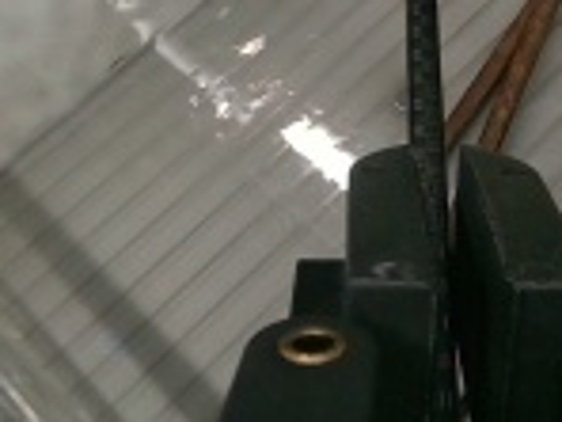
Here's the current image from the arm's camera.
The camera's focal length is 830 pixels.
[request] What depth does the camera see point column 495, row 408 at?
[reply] 7.7 cm
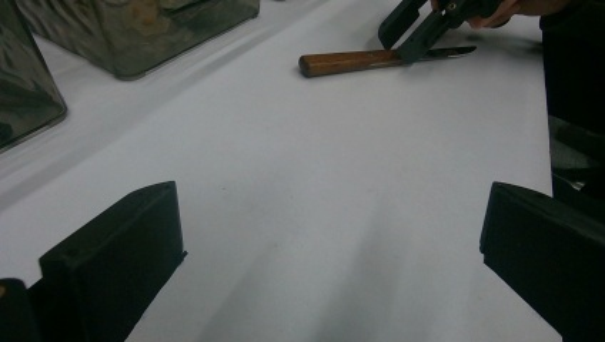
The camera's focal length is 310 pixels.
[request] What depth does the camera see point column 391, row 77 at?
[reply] 24.7 cm
